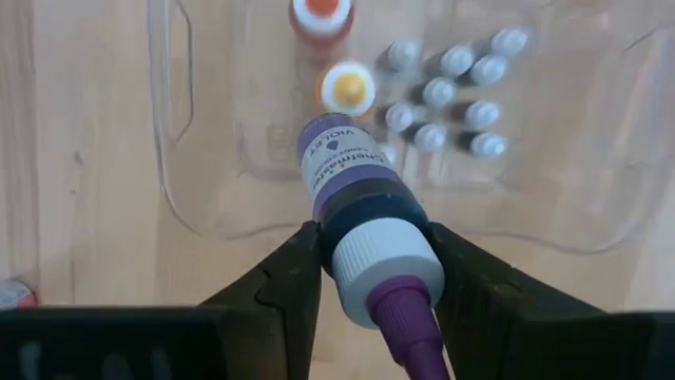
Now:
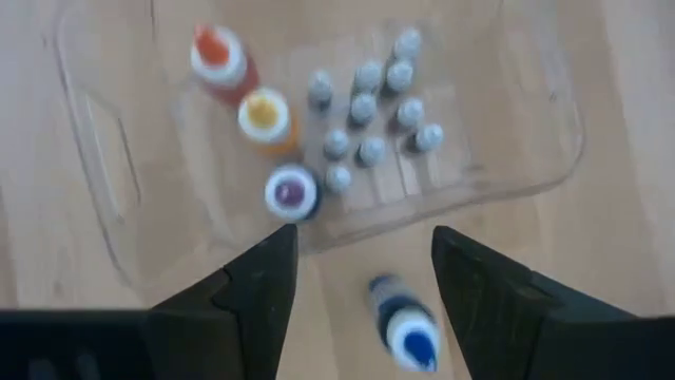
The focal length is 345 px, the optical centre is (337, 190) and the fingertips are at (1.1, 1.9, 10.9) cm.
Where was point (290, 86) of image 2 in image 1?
[370, 38]
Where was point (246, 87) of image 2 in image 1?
[335, 39]
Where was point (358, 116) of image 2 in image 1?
[430, 100]
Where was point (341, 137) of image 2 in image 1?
[408, 119]
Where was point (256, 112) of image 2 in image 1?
[346, 86]
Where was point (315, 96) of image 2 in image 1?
[394, 65]
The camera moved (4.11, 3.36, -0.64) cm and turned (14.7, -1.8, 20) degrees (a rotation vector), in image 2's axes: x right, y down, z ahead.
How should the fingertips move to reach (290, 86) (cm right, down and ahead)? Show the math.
In image 1: (370, 38)
Lens distortion: small
Without the rotation = (370, 38) rotated by (-14.7, 1.8, -20) degrees = (342, 130)
Shift in x = 342 - 290 = 52 px
Pixels from centre = 342 - 337 = 5 px
Depth = (focal length * move right - pixels from centre * move ahead) / shift = (345 * 4.11 - 5 * (-0.64)) / 52 = (1417.95 - (-3.2)) / 52 = 1421.15 / 52 = 27.3 cm
Right of the camera = (x - centre x) * depth / focal length = (290 - 337) * 27.3 / 345 = -3.7 cm
Down from the camera = (y - centre y) * depth / focal length = (86 - 190) * 27.3 / 345 = -8.2 cm
From the fingertips = (right, down, depth) - fingertips = (-3.7, -8.2, 27.3) - (1.1, 1.9, 10.9) = (-4.8, -10.1, 16.4) cm
Is that point where the fingertips would close? no
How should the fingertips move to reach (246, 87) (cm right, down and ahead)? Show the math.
In image 1: (335, 39)
Lens distortion: small
Without the rotation = (335, 39) rotated by (-14.7, 1.8, -20) degrees = (312, 141)
Shift in x = 312 - 246 = 66 px
Pixels from centre = 312 - 337 = -25 px
Depth = (focal length * move right - pixels from centre * move ahead) / shift = (345 * 4.11 - (-25) * (-0.64)) / 66 = (1417.95 - 16) / 66 = 1401.95 / 66 = 21.2 cm
Right of the camera = (x - centre x) * depth / focal length = (246 - 337) * 21.2 / 345 = -5.6 cm
Down from the camera = (y - centre y) * depth / focal length = (87 - 190) * 21.2 / 345 = -6.3 cm
From the fingertips = (right, down, depth) - fingertips = (-5.6, -6.3, 21.2) - (1.1, 1.9, 10.9) = (-6.7, -8.2, 10.3) cm
Is that point where the fingertips would close? no
